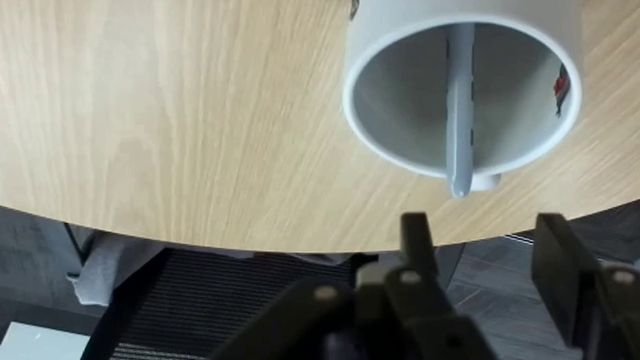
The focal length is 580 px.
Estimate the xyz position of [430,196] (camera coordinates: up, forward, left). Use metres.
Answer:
(-0.013, 0.441, -0.086)

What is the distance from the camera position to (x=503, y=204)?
0.440 meters

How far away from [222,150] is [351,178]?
0.312 ft

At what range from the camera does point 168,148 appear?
1.390 ft

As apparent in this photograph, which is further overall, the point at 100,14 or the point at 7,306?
the point at 7,306

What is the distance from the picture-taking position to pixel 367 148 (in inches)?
15.73

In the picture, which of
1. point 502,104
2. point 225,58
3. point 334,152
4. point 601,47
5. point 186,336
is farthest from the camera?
point 186,336

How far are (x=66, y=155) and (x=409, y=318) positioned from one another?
40.5 centimetres

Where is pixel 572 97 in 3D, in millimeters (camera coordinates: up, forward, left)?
(29, 195, -89)

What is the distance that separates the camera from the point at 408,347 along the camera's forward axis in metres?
0.100

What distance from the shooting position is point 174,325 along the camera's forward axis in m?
0.935

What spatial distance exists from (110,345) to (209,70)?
0.688m

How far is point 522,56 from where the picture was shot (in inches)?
9.73

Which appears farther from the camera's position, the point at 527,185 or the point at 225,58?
the point at 527,185

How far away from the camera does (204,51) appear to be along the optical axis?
0.340 metres

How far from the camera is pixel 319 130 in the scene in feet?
1.274

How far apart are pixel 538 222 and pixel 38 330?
3.064 metres

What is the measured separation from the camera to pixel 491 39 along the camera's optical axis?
0.834 feet

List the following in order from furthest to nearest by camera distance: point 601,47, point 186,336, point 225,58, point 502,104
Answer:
point 186,336
point 225,58
point 601,47
point 502,104

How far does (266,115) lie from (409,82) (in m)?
0.155

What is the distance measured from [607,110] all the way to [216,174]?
0.277 meters

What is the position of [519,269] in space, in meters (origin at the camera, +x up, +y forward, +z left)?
(-0.337, 2.114, -0.752)

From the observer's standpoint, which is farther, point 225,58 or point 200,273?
point 200,273
